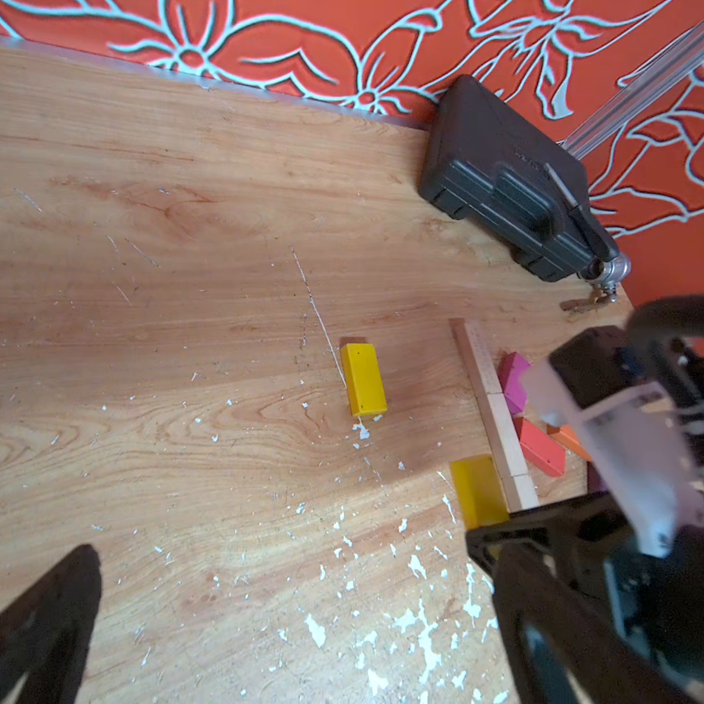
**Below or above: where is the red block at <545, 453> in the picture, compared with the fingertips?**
Above.

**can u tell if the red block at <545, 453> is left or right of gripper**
Right.

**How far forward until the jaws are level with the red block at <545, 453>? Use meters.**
0.250 m.

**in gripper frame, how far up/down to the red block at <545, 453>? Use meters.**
Down by 0.192 m.

